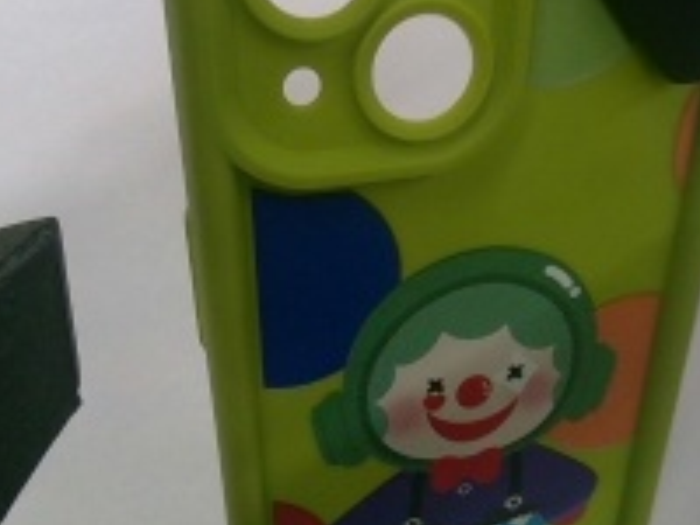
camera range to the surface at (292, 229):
95 mm.
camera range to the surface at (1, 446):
77 mm.
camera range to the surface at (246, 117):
87 mm.
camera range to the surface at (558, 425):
124 mm.
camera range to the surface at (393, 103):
281 mm.
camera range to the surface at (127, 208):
235 mm.
